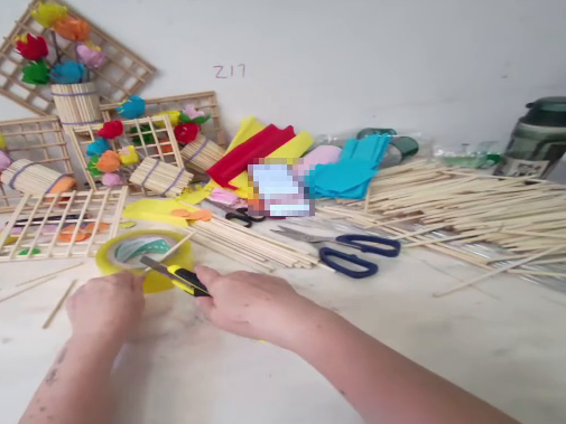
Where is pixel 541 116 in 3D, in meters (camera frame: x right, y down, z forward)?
(0.380, -0.192, 0.680)

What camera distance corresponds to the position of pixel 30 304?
0.359m

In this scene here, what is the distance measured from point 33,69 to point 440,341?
2.387 ft

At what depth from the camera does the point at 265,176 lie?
0.664 metres

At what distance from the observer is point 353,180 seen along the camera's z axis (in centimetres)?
66.7

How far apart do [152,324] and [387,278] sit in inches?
11.12

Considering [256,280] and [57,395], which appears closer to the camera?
[57,395]

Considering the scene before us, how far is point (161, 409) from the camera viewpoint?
258mm

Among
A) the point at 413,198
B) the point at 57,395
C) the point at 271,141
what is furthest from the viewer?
the point at 271,141

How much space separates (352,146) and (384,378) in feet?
2.131

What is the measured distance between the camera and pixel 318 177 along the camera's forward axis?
682 mm

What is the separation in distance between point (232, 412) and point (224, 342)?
0.084m

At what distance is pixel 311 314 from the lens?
25.6 cm

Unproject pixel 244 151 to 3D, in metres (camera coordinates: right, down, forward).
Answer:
(-0.075, -0.151, 0.679)

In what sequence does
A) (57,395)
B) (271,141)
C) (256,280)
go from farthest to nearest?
(271,141) → (256,280) → (57,395)

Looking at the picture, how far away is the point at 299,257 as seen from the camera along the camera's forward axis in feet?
1.566

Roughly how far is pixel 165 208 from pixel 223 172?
0.132m

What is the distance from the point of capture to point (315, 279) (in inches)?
17.41

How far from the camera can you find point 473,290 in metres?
0.452

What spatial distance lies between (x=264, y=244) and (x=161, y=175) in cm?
26.5

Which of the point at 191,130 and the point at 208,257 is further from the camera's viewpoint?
the point at 191,130

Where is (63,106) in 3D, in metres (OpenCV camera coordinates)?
(-0.386, -0.255, 0.564)

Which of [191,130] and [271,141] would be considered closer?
[191,130]
